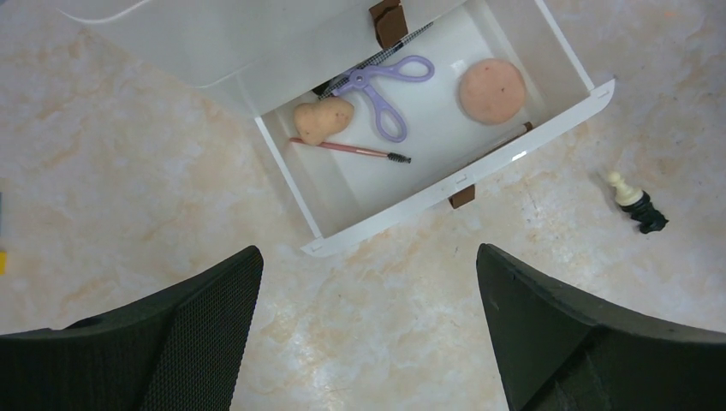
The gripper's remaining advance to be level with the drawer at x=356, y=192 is 15.8 cm.
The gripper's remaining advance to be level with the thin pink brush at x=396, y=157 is 17.7 cm.
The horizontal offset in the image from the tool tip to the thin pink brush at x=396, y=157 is 2.6 cm right.
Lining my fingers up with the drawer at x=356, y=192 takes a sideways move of 1.2 cm left.
